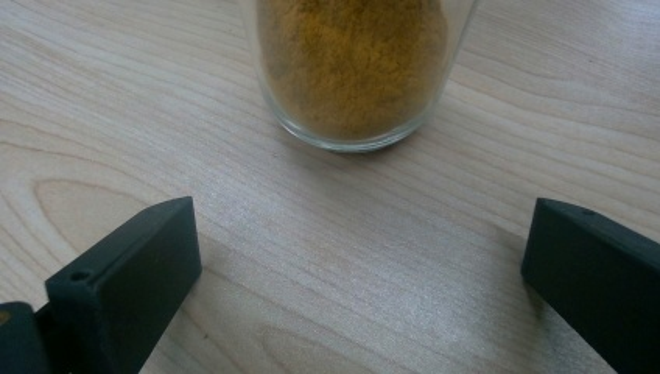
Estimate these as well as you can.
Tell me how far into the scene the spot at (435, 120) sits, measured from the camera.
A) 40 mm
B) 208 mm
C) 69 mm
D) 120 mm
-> D
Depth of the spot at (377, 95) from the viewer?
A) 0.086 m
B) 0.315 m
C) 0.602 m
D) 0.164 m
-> A
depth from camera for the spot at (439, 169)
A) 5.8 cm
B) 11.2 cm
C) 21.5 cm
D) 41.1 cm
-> B
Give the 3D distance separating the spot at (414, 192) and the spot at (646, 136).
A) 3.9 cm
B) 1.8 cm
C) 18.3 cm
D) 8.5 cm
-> D
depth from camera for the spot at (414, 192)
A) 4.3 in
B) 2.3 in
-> A
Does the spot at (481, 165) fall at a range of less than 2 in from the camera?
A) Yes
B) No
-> B
